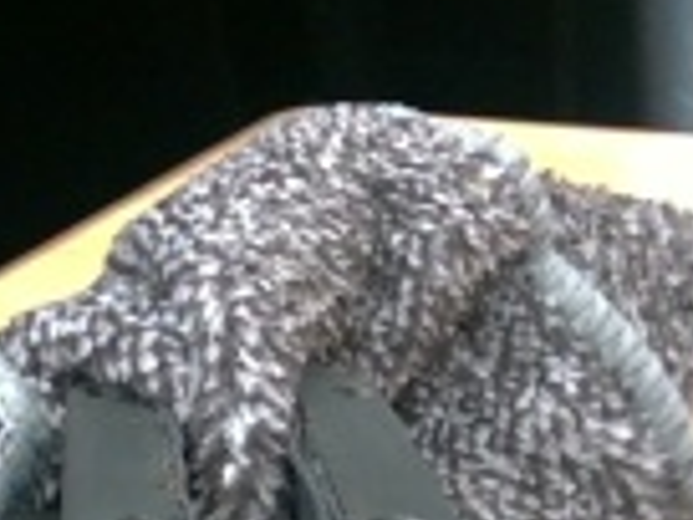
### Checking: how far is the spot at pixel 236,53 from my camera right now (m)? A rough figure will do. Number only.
1.45

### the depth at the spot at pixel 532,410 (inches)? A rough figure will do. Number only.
5

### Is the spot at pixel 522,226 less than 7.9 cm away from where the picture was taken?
Nope.

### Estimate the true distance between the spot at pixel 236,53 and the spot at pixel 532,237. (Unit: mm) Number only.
1343

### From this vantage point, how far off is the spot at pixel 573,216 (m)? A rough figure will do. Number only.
0.15

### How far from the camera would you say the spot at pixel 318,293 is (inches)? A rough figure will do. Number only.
4

